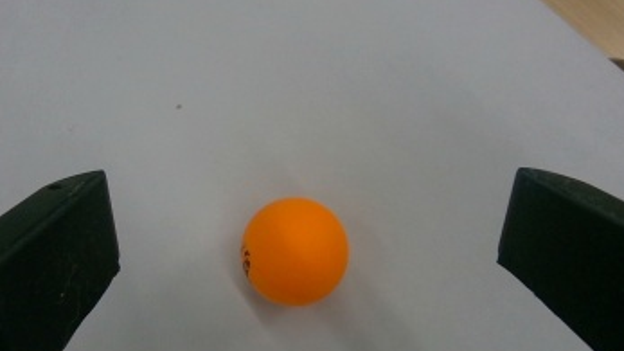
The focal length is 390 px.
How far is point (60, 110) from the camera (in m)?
0.183
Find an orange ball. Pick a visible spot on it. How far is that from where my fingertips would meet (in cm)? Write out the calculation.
Where the fingertips would meet: pixel (310, 213), depth: about 11.2 cm
Orange ball: pixel (295, 249), depth: about 13.1 cm
Forward = object depth - fingertip depth = 13.1 - 11.2 = 1.9 cm
Right of the fingertips: about -0.4 cm
Down from the fingertips: about 1.3 cm
Straight-line distance = sqrt(forward^2 + right^2 + down^2) = sqrt(1.9^2 + (-0.4)^2 + 1.3^2) = 2.3 cm
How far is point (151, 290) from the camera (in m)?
0.157
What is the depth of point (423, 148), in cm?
18.6
